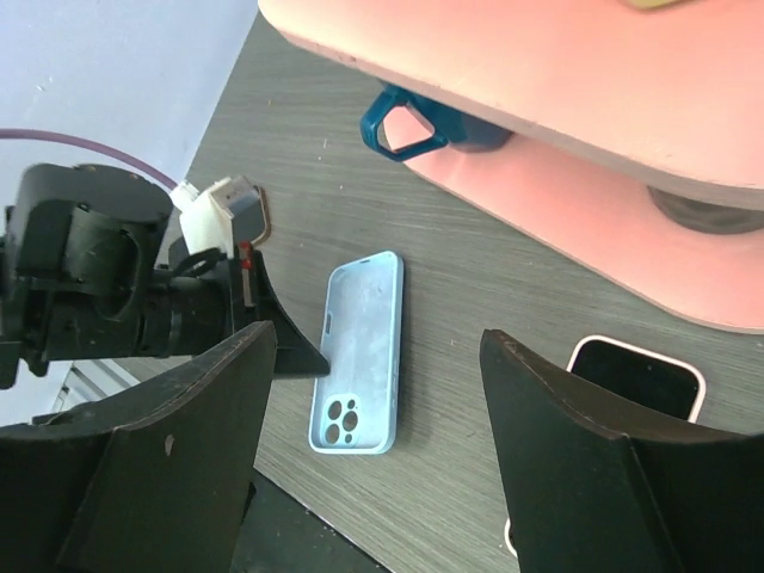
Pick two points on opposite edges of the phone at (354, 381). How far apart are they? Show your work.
True size ≈ 16.8 cm
Endpoints: (351, 453), (360, 260)
Size in the image = sqrt((360 - 351)^2 + (453 - 260)^2) = 193 px
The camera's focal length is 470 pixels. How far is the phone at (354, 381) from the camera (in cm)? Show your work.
Depth = focal length * true size / size in the image = 470 * 16.8 / 193 = 40.9 cm
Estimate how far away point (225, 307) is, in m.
0.327
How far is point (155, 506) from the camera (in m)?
0.075
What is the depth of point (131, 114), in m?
0.625
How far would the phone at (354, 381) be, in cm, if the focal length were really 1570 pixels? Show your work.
Depth = focal length * true size / size in the image = 1570 * 16.8 / 193 = 136.7 cm
